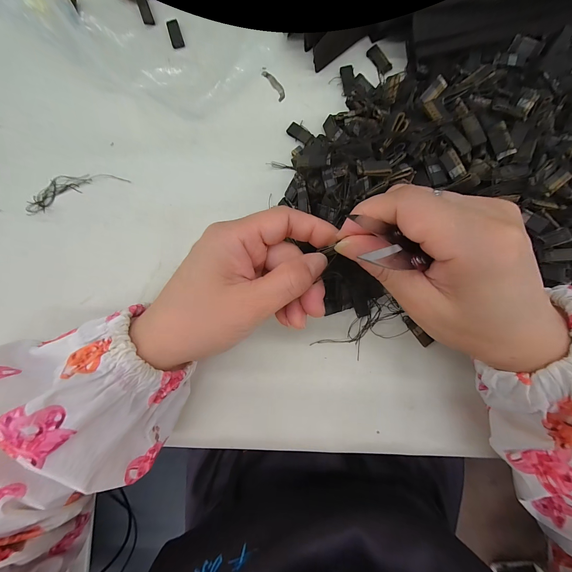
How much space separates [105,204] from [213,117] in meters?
0.117

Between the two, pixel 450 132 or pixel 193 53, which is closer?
pixel 450 132

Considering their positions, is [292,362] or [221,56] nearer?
[292,362]

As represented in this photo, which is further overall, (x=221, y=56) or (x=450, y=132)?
(x=221, y=56)

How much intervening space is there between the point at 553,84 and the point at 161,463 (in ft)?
4.507

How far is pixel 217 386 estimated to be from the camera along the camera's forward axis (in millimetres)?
192

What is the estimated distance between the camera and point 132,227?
20.9cm

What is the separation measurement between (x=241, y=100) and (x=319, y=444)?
0.285 m

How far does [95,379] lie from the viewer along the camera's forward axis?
119 millimetres

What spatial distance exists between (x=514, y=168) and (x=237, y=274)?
19.3 centimetres

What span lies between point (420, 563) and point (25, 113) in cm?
43.8

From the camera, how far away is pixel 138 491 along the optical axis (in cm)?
91.9

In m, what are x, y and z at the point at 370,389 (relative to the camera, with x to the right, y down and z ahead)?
(0.063, 0.077, 0.189)

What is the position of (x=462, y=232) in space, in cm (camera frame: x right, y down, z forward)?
(6.8, -2.1, 9.8)

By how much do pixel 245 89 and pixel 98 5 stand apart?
15.7 centimetres

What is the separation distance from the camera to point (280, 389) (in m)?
0.192

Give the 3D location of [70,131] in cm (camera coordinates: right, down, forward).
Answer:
(-18.5, -13.3, 21.7)

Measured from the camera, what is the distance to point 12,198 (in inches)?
8.38

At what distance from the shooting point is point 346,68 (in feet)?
0.687

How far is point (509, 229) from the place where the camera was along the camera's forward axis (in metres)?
0.093

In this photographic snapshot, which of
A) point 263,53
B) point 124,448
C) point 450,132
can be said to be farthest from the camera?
point 263,53

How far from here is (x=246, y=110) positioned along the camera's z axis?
214mm

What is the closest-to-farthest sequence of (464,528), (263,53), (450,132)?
(450,132) < (263,53) < (464,528)
